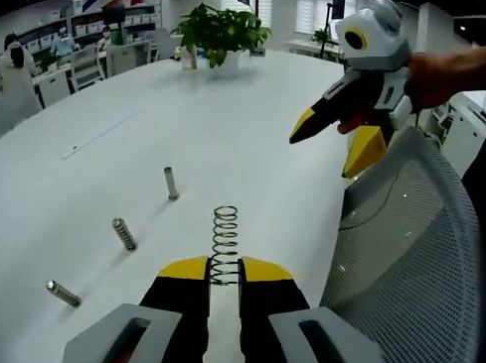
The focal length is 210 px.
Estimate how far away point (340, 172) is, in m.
0.372
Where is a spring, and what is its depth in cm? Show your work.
Location: (225, 242)
Opposite edges: (212, 245), (237, 245)
Span in pixels = 237 - 212 = 25 px
Actual span: about 3.2 cm
Depth = focal length * actual span / span in pixels = 210 * 3.2 / 25 = 26.9 cm
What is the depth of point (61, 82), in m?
1.922
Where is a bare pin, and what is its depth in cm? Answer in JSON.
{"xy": [171, 184], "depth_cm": 30.0}
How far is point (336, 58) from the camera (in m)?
2.536
